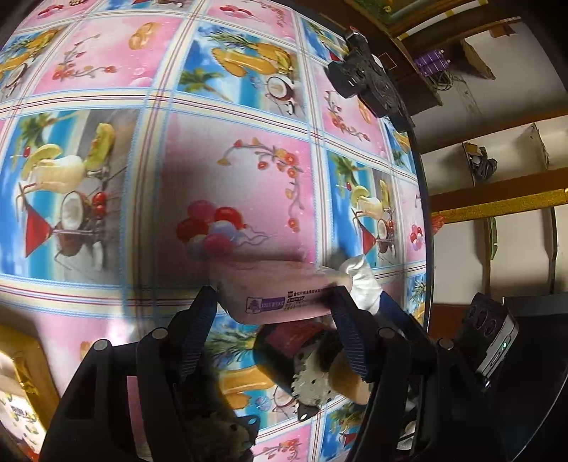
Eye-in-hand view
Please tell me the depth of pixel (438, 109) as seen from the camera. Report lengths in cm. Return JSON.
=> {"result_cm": 100.5}
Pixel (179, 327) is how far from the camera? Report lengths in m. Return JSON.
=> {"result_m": 0.076}
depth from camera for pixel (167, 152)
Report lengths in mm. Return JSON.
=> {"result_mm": 133}
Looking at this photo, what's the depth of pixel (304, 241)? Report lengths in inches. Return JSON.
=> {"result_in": 7.3}
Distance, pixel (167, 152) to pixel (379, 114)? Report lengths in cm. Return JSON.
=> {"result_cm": 31.0}
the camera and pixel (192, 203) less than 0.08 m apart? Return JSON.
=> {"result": false}
